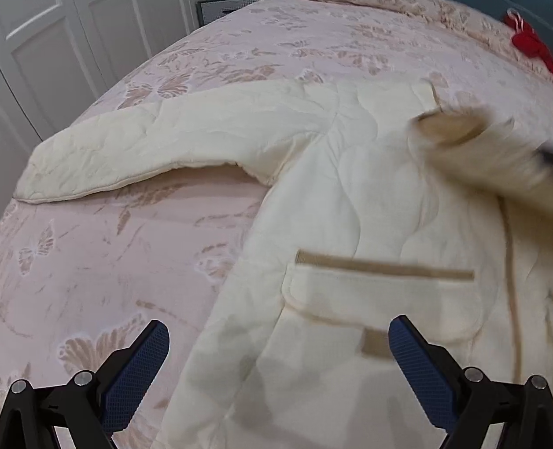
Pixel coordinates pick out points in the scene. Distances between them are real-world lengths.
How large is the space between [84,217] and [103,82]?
1084mm

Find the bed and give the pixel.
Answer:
(101, 261)

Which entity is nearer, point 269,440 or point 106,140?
point 269,440

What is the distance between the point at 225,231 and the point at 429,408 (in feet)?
0.685

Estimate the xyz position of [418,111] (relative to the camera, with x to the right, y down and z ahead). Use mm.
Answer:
(188, -155, 306)

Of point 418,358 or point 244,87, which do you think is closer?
point 418,358

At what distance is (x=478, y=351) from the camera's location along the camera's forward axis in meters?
0.145

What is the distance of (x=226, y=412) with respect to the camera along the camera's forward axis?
0.135 m

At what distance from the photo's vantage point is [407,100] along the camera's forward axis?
1.030 ft

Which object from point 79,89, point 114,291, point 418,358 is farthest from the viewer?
point 79,89

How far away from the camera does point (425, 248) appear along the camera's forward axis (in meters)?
0.202

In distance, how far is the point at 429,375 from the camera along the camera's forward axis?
0.221ft

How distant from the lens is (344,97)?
1.028 feet

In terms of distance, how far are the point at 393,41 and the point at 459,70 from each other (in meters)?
0.191

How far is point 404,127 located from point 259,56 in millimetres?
335

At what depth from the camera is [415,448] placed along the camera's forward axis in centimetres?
11.0

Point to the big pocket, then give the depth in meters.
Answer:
(377, 294), 0.179 meters

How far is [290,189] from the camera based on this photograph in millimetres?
228

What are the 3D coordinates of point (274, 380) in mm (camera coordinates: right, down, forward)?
(-2, 96, 147)
